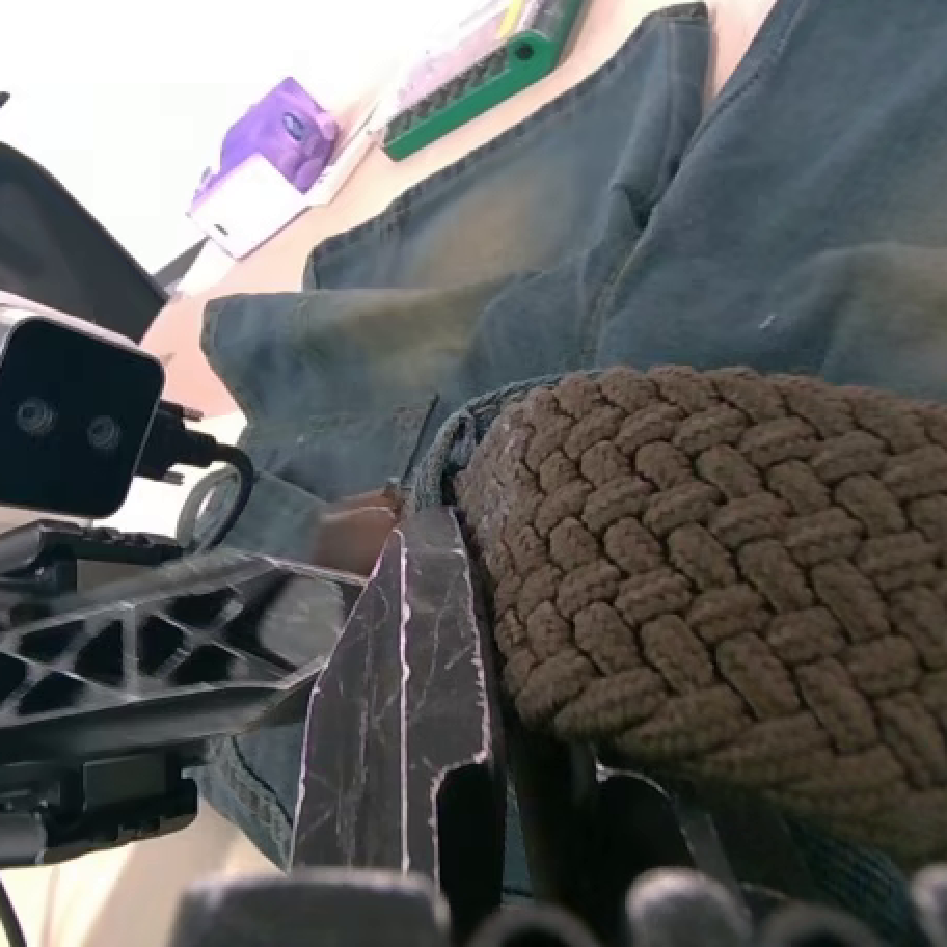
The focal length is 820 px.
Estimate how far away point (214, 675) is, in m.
0.140
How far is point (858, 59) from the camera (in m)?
0.248
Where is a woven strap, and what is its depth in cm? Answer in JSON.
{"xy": [806, 592], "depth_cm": 6.0}
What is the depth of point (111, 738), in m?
0.135
